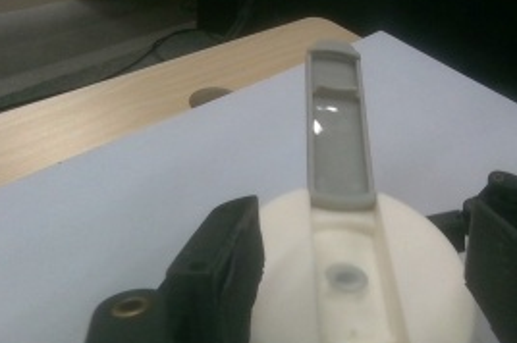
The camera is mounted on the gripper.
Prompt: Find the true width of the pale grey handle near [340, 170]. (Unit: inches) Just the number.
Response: 1

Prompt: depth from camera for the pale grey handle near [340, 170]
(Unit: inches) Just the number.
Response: 6

